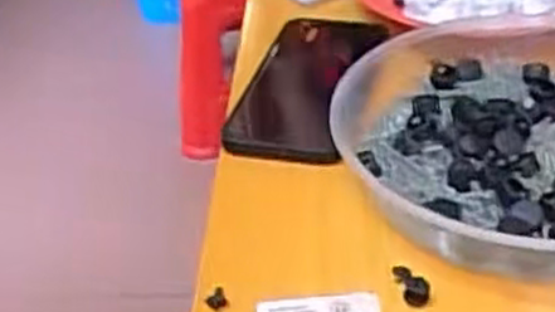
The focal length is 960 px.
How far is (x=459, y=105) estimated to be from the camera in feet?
1.87

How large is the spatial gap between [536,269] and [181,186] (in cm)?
107.0

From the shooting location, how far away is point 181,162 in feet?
4.96

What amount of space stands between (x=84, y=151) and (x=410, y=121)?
117.8cm

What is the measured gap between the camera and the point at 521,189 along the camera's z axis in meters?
0.51

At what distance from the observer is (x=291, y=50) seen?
4.045 ft

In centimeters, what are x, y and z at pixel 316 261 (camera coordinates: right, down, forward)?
(2.6, 7.0, 64.0)

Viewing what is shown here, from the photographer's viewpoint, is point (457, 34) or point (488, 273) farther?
point (457, 34)

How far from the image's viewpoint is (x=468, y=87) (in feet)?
1.96

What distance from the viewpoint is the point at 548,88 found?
593 millimetres

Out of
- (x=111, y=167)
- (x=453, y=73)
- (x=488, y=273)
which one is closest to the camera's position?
(x=488, y=273)

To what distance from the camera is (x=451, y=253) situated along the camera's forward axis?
19.58 inches

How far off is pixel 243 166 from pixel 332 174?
0.06 metres

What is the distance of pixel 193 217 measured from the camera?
4.878 feet

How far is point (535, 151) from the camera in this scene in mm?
544

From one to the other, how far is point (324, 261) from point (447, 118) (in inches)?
5.33

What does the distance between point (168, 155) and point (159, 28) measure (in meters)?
0.40

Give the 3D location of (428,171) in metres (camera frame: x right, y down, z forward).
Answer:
(0.086, 0.009, 0.546)

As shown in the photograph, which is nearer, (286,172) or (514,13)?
(286,172)

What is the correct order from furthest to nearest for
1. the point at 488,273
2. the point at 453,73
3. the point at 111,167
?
the point at 111,167
the point at 453,73
the point at 488,273

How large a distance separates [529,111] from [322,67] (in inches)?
26.05

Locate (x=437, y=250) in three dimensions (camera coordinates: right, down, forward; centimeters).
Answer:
(8.3, 4.9, 49.9)

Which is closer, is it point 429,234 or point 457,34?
point 429,234
